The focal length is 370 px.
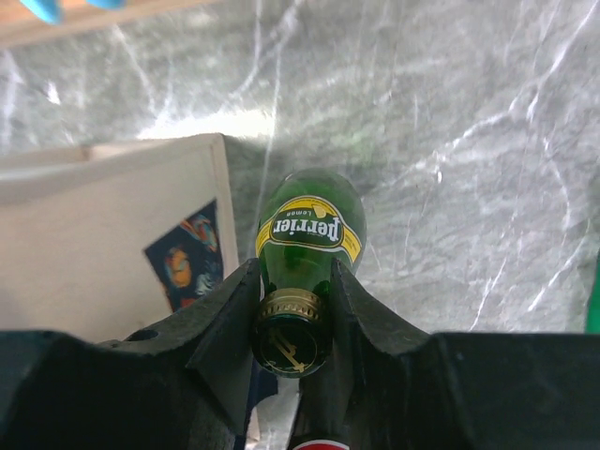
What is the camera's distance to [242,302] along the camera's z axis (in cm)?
10.3

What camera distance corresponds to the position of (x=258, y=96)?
326 mm

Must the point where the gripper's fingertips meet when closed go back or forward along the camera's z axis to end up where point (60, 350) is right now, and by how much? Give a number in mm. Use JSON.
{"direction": "back", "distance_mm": 116}

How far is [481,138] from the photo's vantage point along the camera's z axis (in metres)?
0.315

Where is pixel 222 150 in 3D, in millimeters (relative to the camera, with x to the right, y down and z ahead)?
(-77, -66, 338)

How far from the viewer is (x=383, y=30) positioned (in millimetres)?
303

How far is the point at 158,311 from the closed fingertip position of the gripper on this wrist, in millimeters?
92

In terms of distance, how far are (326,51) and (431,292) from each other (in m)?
0.240

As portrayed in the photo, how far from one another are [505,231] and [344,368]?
1.143ft

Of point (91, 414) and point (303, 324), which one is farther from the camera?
point (303, 324)

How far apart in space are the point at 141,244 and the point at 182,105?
7.18 inches

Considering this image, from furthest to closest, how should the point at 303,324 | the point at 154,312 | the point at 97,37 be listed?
1. the point at 97,37
2. the point at 154,312
3. the point at 303,324

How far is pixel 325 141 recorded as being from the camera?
330 millimetres

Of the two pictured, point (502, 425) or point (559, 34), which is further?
point (559, 34)

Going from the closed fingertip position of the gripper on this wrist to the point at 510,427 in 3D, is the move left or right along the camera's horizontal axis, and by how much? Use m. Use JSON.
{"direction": "right", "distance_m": 0.022}

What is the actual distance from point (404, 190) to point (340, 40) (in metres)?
0.140

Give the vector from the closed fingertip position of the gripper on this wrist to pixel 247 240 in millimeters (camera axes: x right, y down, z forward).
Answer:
(-53, -1, 210)

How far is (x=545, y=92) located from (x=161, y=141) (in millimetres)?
336

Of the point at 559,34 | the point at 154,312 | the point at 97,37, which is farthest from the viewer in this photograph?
the point at 97,37

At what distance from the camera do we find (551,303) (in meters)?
0.343

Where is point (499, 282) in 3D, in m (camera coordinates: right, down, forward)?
(0.180, 0.056, 0.344)

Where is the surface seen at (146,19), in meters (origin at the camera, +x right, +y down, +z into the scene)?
(-0.141, -0.179, 0.320)

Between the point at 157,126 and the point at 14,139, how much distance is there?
5.93 inches

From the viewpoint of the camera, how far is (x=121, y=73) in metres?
0.334

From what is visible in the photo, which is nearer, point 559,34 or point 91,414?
point 91,414

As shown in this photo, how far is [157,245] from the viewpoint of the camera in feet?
0.699

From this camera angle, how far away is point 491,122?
1.022 ft
